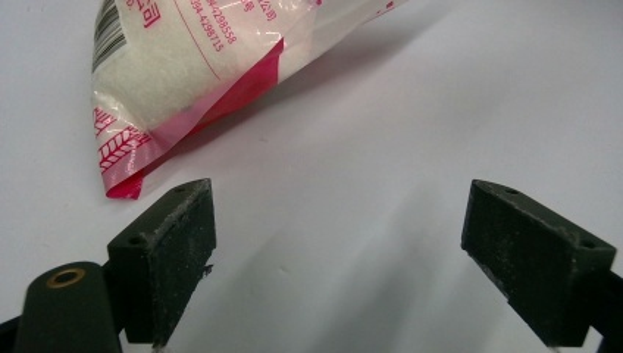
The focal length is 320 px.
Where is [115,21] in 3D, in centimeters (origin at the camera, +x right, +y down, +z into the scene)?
(-7.9, -6.3, 12.8)

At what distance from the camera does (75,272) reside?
0.06m

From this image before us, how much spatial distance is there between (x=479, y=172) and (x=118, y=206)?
0.17 m

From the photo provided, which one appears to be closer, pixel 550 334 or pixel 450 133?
pixel 550 334

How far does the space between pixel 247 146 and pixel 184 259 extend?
87mm

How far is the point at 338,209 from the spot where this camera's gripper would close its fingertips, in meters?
0.03

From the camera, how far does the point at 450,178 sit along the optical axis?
0.15m

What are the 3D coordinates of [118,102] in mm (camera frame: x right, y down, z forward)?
(-78, -30, 129)

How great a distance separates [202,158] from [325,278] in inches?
3.14

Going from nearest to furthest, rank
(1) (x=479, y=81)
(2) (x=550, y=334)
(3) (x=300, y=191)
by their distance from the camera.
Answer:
(2) (x=550, y=334), (3) (x=300, y=191), (1) (x=479, y=81)

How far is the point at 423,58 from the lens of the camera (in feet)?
0.64

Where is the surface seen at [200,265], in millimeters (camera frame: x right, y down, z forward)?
(-30, 24, 86)

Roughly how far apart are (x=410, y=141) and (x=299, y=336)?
105mm

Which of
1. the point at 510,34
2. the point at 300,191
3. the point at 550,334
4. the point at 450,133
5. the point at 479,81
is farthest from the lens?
the point at 510,34

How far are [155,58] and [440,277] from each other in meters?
0.14

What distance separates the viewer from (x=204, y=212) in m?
0.09

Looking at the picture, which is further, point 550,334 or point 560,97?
point 560,97

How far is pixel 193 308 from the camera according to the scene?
0.386ft

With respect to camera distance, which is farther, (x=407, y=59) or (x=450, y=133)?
(x=407, y=59)

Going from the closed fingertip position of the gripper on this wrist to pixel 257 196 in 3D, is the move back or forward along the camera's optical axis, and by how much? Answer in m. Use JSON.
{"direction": "forward", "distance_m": 0.029}

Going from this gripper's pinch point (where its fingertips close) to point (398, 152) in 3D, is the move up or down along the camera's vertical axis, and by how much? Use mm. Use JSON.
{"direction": "up", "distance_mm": 20}

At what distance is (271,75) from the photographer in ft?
0.43

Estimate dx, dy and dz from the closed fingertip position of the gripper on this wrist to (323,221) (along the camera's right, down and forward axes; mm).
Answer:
(-4, 12, 24)

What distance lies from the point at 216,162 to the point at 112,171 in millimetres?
42

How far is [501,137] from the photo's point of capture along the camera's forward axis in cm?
16.6

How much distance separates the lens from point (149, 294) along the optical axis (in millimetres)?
64

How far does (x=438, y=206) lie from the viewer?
14.4 centimetres
